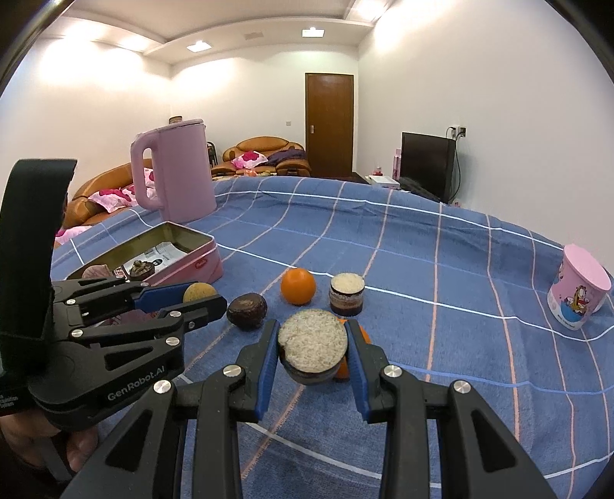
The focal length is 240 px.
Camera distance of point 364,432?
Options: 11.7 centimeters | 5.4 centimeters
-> 11.7 centimeters
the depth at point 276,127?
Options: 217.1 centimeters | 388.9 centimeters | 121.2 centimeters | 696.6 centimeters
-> 388.9 centimeters
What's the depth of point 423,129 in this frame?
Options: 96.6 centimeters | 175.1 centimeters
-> 175.1 centimeters
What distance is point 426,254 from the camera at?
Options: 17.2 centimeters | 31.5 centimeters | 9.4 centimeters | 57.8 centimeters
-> 31.5 centimeters
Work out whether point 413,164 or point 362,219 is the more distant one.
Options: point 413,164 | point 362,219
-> point 413,164
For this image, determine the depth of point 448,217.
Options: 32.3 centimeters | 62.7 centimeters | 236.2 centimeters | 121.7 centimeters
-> 32.3 centimeters
